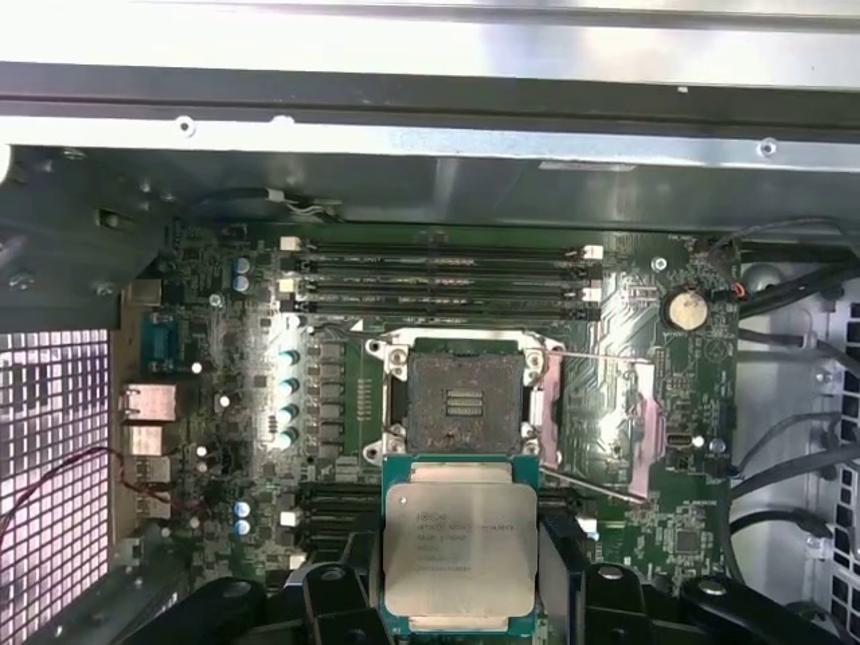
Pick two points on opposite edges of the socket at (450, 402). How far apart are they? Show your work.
Actual span ≈ 5.9 cm
Opposite edges: (407, 402), (521, 404)
Span in the image = √((521 − 407)² + (404 − 402)²) = 114 px
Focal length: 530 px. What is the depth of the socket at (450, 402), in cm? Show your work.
Distance from the camera = focal length × actual span ÷ span in the image = 530 × 5.9 ÷ 114 = 27.4 cm
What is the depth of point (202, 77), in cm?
12.3
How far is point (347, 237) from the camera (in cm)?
27.4
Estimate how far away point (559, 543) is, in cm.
13.1
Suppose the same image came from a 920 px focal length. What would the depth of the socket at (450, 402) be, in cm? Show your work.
Distance from the camera = focal length × actual span ÷ span in the image = 920 × 5.9 ÷ 114 = 47.6 cm
